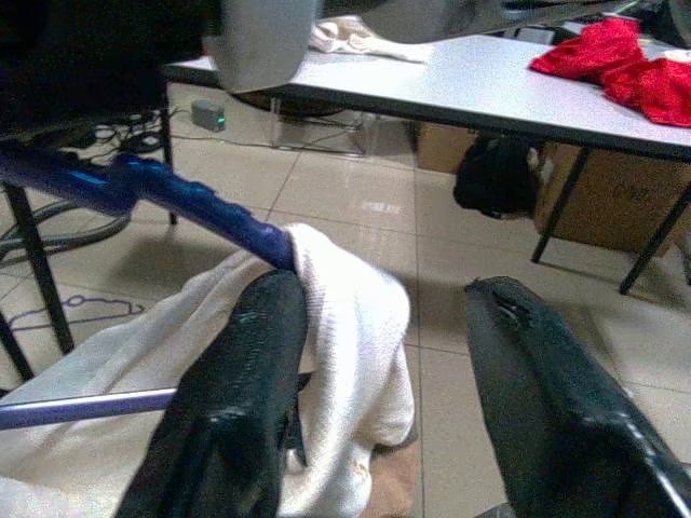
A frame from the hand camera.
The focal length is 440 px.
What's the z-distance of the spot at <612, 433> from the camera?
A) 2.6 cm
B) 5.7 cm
B) 5.7 cm
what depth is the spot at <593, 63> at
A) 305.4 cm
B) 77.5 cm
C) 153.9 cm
B) 77.5 cm
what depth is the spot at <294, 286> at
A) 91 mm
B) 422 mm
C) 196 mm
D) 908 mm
A) 91 mm
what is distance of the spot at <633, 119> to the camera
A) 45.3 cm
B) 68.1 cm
B) 68.1 cm
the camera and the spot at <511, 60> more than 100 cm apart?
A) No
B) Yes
A) No
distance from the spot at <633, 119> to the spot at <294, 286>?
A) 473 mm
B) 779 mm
B) 779 mm
